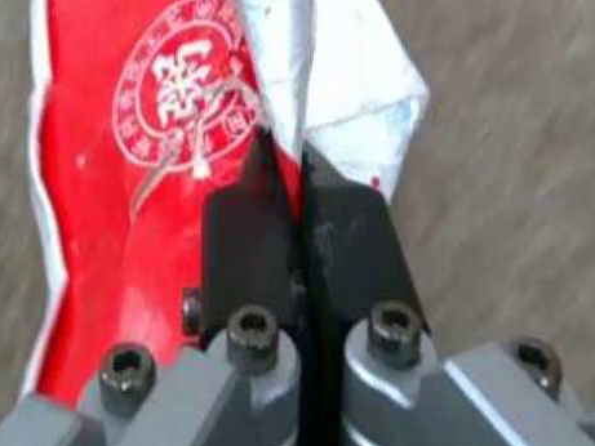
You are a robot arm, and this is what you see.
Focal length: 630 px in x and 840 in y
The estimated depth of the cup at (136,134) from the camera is 157 mm.
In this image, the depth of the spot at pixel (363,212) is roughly 118 mm.
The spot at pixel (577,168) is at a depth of 216 mm.
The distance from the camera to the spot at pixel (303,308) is 104 mm.
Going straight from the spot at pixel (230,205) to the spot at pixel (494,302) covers 104 mm.
